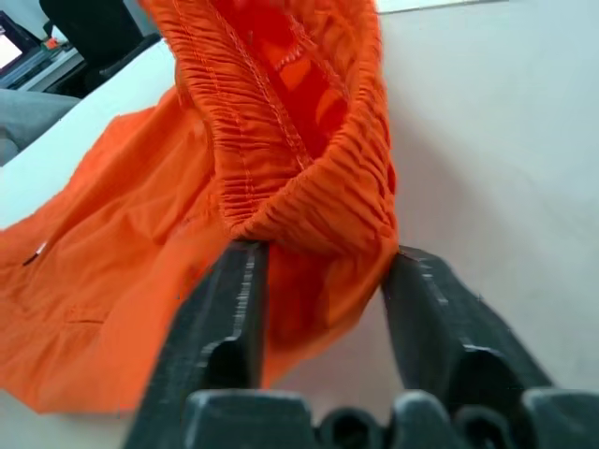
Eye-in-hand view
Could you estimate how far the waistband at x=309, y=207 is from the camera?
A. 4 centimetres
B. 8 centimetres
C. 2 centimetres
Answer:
B. 8 centimetres
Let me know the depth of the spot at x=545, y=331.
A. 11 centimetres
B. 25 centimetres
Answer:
A. 11 centimetres
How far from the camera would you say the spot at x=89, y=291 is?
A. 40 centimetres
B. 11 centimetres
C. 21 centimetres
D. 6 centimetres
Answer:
C. 21 centimetres
